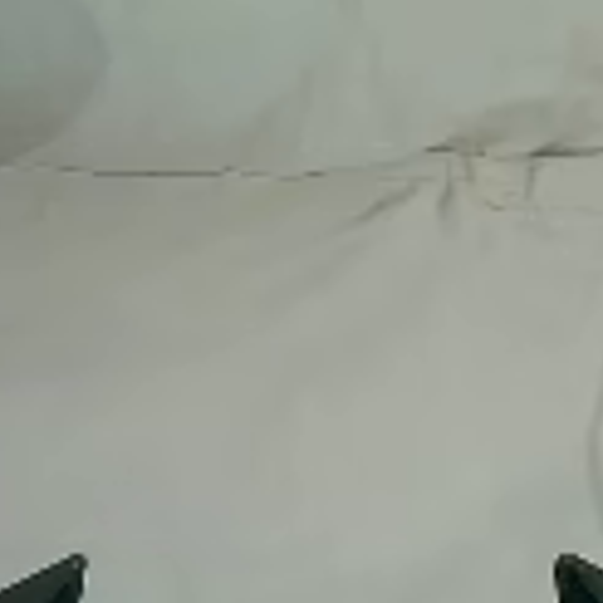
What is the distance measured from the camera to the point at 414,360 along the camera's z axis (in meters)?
0.344

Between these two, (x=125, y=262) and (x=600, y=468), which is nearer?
(x=125, y=262)

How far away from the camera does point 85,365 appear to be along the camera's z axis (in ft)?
0.914

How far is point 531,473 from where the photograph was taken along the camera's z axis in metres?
0.378

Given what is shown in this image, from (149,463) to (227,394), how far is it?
28 mm

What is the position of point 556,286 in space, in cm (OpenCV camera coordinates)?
(8.1, -0.5, 37.8)

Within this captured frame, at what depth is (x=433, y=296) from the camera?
347 millimetres

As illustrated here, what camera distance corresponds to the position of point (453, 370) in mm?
354

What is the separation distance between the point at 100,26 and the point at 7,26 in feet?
0.076

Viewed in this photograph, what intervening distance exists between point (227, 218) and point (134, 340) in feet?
0.132

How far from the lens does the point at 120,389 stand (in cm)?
28.5

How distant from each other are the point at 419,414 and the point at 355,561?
4.7 cm

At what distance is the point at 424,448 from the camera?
1.144ft

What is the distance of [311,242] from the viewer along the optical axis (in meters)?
0.318

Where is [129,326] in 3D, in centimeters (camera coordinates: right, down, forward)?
(-4.1, 0.6, 28.5)

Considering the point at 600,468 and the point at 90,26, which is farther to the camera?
the point at 600,468

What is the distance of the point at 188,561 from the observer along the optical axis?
0.300 meters

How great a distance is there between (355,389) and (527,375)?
0.230ft

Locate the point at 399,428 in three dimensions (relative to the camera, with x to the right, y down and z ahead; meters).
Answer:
(0.029, 0.037, 0.342)
